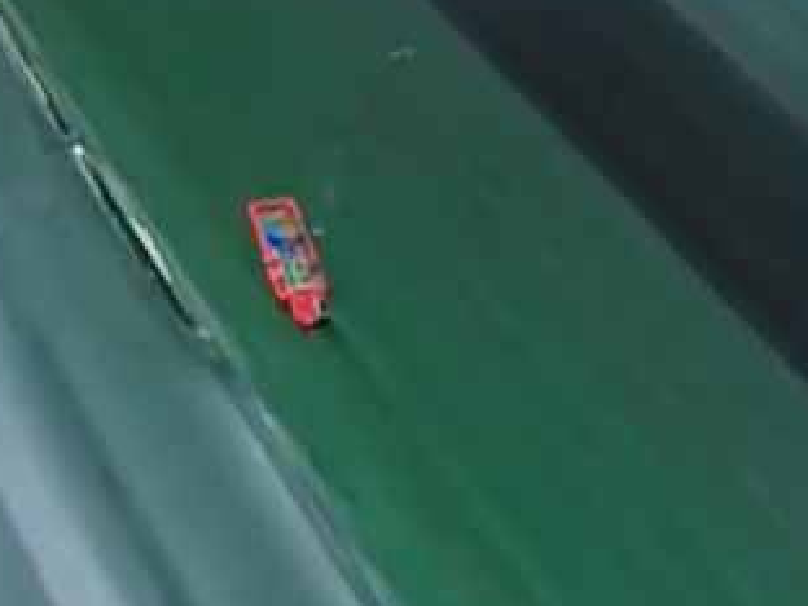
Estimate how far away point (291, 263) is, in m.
0.499
